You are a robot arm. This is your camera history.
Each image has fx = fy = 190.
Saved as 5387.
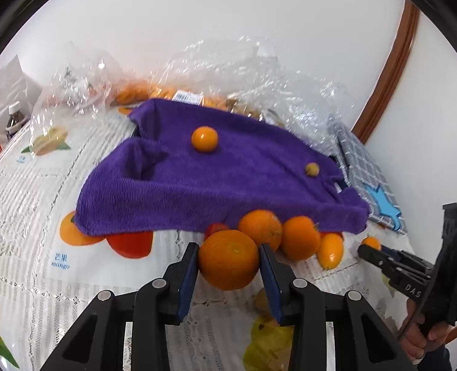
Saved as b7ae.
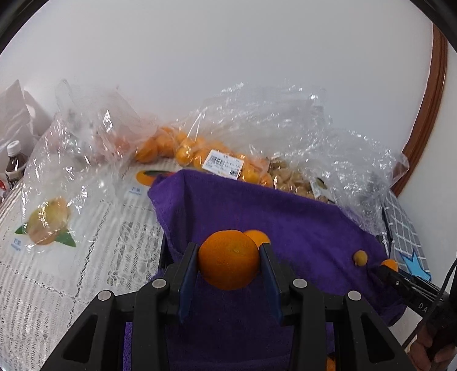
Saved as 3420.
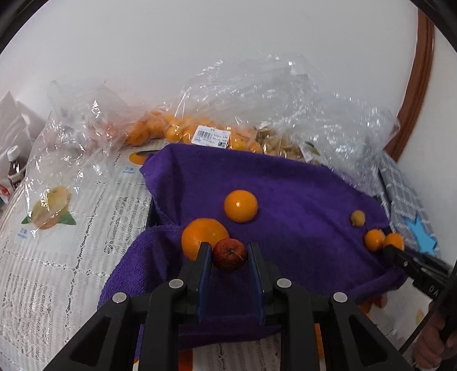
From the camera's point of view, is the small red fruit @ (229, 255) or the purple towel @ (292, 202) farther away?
purple towel
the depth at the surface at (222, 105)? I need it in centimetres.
31.9
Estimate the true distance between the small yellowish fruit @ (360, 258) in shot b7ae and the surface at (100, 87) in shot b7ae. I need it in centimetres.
57.2
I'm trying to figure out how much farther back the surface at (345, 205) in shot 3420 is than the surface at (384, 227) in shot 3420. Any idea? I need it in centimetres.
5.5
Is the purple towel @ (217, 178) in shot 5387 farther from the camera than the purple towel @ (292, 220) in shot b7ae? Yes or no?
no
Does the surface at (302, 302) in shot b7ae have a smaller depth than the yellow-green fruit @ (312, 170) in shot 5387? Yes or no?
yes
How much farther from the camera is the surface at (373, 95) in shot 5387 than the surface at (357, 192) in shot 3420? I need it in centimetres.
23.7
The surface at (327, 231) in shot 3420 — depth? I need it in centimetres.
21.5
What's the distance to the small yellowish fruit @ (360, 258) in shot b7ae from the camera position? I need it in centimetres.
21.8
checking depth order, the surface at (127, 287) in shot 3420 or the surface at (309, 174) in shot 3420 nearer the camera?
surface at (127, 287) in shot 3420
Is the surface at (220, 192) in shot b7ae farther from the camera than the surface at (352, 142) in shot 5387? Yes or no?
no
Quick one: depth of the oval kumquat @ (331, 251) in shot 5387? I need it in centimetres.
16.3
